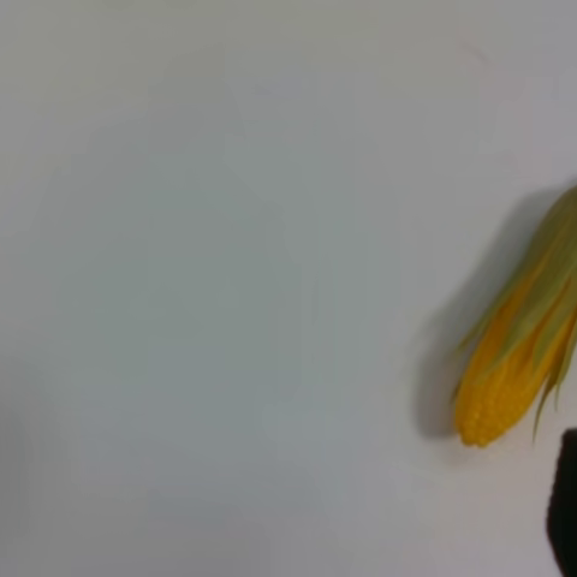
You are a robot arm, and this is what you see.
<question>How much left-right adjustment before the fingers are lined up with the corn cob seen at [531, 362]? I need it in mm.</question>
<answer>159 millimeters right</answer>
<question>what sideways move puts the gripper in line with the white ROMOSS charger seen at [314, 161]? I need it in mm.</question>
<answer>Not in the image</answer>
